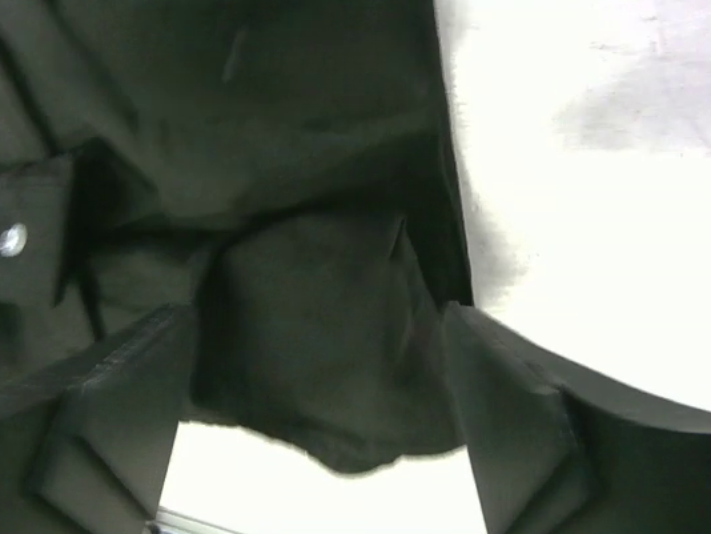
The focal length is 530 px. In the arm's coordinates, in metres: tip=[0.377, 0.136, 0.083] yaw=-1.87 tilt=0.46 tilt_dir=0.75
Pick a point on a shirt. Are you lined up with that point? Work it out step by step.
Shirt: at (309, 310)
Where the gripper would land: (357, 239)
Gap right in the image: about -0.010 m
Gap up in the image: about -0.020 m
Image right, in the arm's axes = (cos(yaw), sin(yaw)) = (cos(-1.87), sin(-1.87)) = (-0.295, -0.956)
Image up, in the arm's axes = (-sin(yaw), cos(yaw)) = (0.956, -0.295)
Move = gap right * image right + gap up * image up = -0.010 * (-0.295, -0.956) + (-0.020) * (0.956, -0.295) = (-0.016, 0.015) m
Target = tip + move = (0.377, 0.136) + (-0.016, 0.015) = (0.361, 0.151) m
Distance to move = sqrt((-0.016)^2 + 0.015^2) = 0.022 m
Lined up (within 0.02 m)? 0.022 >= 0.02, so no
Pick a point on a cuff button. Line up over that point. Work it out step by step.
Cuff button: at (11, 240)
Where the gripper would land: (357, 239)
Gap right in the image: about -0.160 m
Gap up in the image: about -0.036 m
Image right, in the arm's axes = (cos(yaw), sin(yaw)) = (cos(-1.87), sin(-1.87)) = (-0.295, -0.956)
Image up, in the arm's axes = (-sin(yaw), cos(yaw)) = (0.956, -0.295)
Move = gap right * image right + gap up * image up = -0.160 * (-0.295, -0.956) + (-0.036) * (0.956, -0.295) = (0.013, 0.164) m
Target = tip + move = (0.377, 0.136) + (0.013, 0.164) = (0.390, 0.300) m
Distance to move = sqrt(0.013^2 + 0.164^2) = 0.165 m
Lined up to begin with (within 0.02 m)? 0.165 >= 0.02, so no
